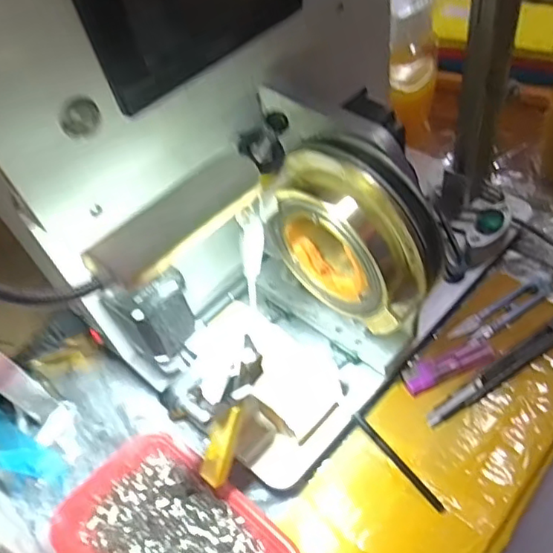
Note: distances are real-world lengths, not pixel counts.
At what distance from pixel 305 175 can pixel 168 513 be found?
0.252m

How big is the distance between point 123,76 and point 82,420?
0.925ft

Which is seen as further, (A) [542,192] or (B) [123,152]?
(A) [542,192]

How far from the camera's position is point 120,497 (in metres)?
0.418

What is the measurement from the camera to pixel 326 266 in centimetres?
38.3

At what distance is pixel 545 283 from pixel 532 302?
20 millimetres

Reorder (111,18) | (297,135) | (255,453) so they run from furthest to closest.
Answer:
(255,453) → (297,135) → (111,18)

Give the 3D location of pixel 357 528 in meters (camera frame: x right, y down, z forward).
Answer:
(0.056, 0.177, 0.382)

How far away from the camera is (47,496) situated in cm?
43.8

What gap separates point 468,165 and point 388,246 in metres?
0.218

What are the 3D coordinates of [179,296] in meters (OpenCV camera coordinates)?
(-0.067, 0.015, 0.418)

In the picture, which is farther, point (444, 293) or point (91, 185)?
point (444, 293)

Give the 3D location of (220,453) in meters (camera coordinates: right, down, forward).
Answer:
(-0.036, 0.115, 0.368)

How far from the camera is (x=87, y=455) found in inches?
18.03

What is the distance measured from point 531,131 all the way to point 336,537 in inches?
19.17

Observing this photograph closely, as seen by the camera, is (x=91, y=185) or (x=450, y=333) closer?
(x=91, y=185)

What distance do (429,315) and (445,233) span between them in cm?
8.6

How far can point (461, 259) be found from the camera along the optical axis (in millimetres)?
497

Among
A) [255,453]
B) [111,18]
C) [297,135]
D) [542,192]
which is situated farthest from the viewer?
[542,192]

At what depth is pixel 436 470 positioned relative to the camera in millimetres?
397

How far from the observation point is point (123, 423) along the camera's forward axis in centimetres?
47.2

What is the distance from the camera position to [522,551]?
45.7 cm

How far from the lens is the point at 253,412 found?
41.9 centimetres
